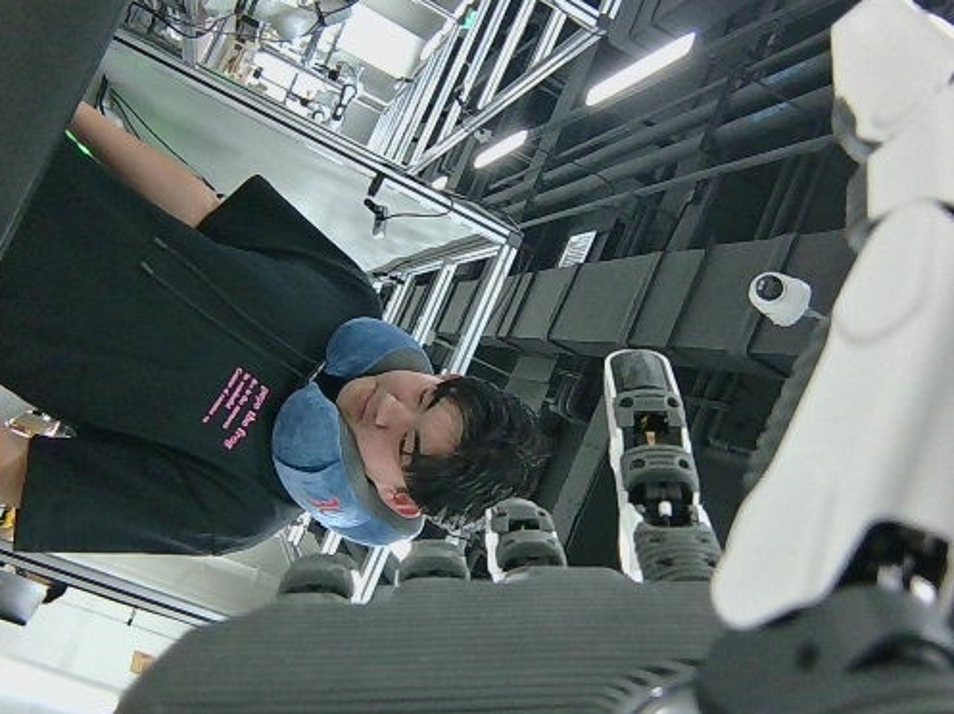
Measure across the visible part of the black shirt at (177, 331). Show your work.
Actual size: about 46.7 cm
Edge pixels: (23, 494), (294, 209)
Apparent size = sqrt((294 - 23)^2 + (494 - 209)^2) = 393 px
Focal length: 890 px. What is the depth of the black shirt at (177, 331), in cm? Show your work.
Distance = focal length * actual size / apparent size = 890 * 46.7 / 393 = 105.8 cm
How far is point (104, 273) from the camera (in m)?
1.012
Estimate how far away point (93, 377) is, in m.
1.004
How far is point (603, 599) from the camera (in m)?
0.091
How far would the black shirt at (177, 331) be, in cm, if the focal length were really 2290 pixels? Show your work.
Distance = focal length * actual size / apparent size = 2290 * 46.7 / 393 = 272.1 cm
